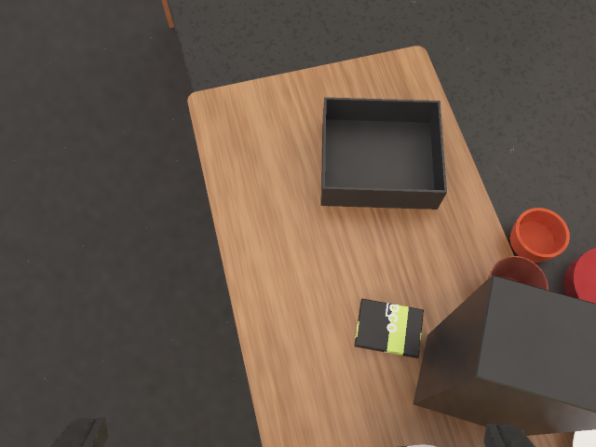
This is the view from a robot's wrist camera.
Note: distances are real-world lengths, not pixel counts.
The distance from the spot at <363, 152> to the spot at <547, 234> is 18.3 centimeters.
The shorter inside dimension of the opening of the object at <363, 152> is 9.1 centimeters.
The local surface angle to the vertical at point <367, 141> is 90 degrees.
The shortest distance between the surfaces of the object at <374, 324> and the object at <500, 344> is 0.4 centimeters.
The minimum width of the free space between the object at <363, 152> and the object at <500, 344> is 11.7 centimeters.
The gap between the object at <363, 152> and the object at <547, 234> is 6.6 centimeters.
